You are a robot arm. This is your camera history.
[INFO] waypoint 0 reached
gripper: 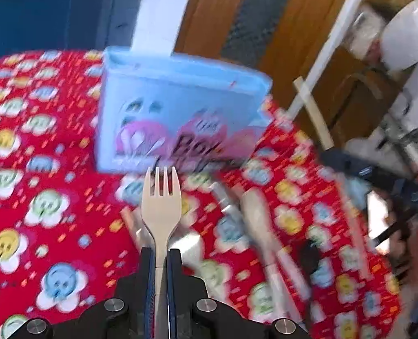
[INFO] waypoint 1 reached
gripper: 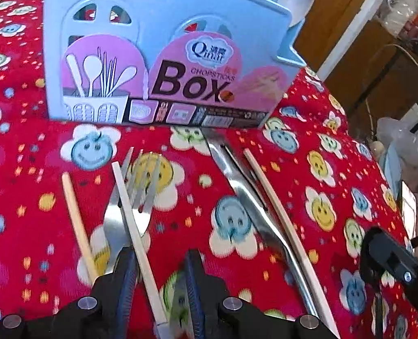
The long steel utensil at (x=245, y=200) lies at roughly 6.4 inches from the camera.
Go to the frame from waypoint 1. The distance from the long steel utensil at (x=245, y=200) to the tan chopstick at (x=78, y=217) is 4.0 inches.
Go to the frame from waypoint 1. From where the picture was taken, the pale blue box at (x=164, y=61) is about 5.5 inches away.
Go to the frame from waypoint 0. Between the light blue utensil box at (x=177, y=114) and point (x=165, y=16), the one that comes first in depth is the light blue utensil box at (x=177, y=114).
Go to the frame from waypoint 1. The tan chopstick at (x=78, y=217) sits 4.5 inches from the camera.
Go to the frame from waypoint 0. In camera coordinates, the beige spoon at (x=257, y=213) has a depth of 9.9 inches.
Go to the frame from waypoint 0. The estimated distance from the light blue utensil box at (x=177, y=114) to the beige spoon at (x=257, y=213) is 4.9 inches.
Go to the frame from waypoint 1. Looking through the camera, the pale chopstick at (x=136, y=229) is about 4.9 inches away.
